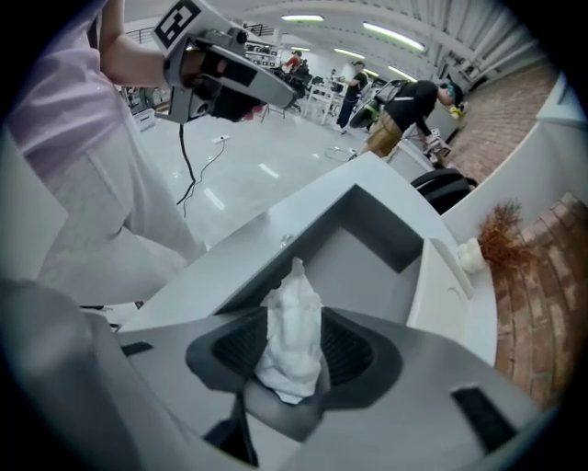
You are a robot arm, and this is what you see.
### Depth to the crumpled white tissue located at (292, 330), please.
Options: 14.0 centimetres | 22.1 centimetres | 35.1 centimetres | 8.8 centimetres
8.8 centimetres

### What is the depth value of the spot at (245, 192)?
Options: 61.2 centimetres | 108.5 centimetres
108.5 centimetres

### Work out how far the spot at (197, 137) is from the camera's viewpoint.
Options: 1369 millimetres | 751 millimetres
1369 millimetres

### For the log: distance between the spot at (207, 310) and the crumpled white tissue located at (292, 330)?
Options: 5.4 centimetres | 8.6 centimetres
8.6 centimetres

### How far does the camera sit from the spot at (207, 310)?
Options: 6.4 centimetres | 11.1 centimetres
11.1 centimetres

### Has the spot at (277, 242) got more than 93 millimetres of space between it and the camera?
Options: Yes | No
Yes

